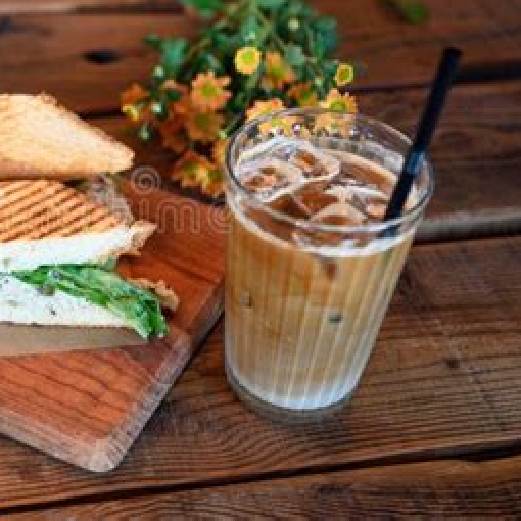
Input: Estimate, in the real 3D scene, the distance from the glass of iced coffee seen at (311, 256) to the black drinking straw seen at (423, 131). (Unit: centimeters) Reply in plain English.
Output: The glass of iced coffee seen at (311, 256) and the black drinking straw seen at (423, 131) sit about 6.5 cm from each other.
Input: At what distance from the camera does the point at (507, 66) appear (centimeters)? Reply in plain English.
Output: From where the picture was taken, the point at (507, 66) is about 82.9 cm away.
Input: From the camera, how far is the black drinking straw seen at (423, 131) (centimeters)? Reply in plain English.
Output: The distance between the lens and the black drinking straw seen at (423, 131) is 54.2 cm.
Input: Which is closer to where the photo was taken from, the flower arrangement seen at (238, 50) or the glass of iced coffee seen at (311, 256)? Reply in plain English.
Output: Of the two, the flower arrangement seen at (238, 50) and the glass of iced coffee seen at (311, 256), the one nearest the camera is the glass of iced coffee.
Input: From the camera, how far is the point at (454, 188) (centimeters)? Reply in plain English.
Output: In this image, the depth of the point at (454, 188) is roughly 73.0 cm.
